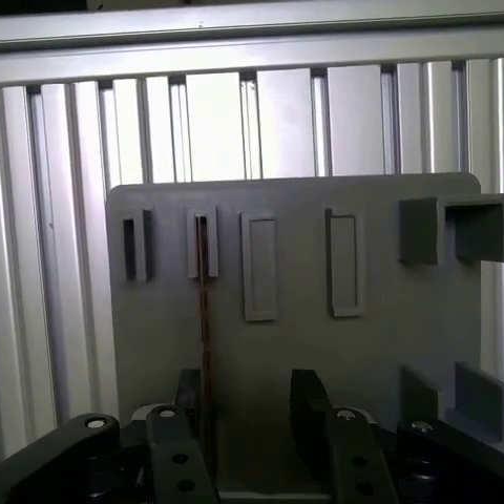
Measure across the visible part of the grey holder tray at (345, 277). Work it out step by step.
Physical size ≈ 20.5 cm
Edge pixels: (114, 342), (480, 327)
Size in pixels = √((480 - 114)² + (342 - 327)²) = 366 px
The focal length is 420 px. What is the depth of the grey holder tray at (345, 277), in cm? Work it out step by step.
Distance from the camera = focal length · physical size / size in pixels = 420 · 20.5 / 366 = 23.5 cm
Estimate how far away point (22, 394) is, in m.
0.237
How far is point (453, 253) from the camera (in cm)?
22.9
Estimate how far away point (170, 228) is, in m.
0.223
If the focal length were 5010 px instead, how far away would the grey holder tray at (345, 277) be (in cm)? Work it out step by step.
Distance from the camera = focal length · physical size / size in pixels = 5010 · 20.5 / 366 = 280.6 cm
